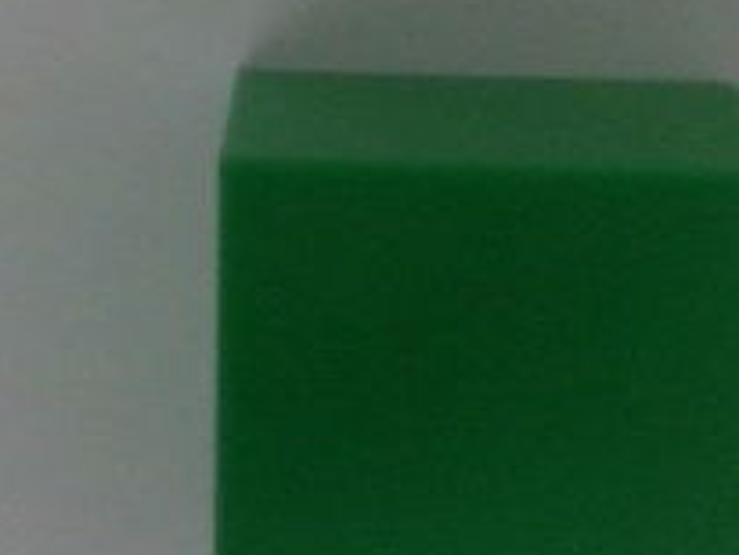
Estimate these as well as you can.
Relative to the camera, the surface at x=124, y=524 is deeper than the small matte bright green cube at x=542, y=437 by 5.2 centimetres.
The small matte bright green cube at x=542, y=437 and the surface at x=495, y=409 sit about 0.4 centimetres from each other.
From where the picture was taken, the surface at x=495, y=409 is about 11.5 centimetres away.
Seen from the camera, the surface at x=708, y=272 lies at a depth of 11.5 centimetres.
